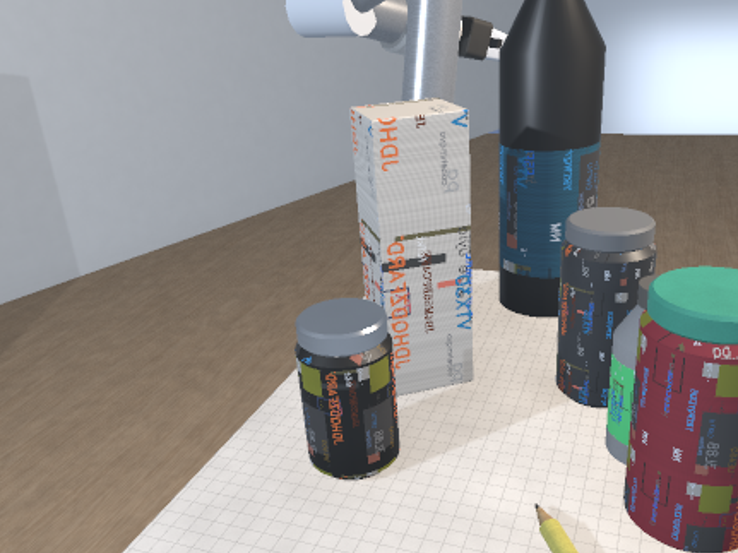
1. Is it the point at x=495, y=459 or the point at x=677, y=259 that's farther from the camera?
the point at x=677, y=259
2. Compute the depth of the point at x=201, y=475 in camera coordinates. In inches, please.
18.9 in
3. Distance, the point at x=303, y=493 to the point at x=201, y=475 (inches)?
3.0 in
4. Estimate the extra distance from the camera to the point at x=636, y=336 compared with the point at x=690, y=399. In inches, please.
3.2 in
5. How far off is the point at x=303, y=493 from whoever took this picture (inches)?
17.9 in
6. What is the distance between the camera and the point at x=651, y=440 (inches)?
14.6 in
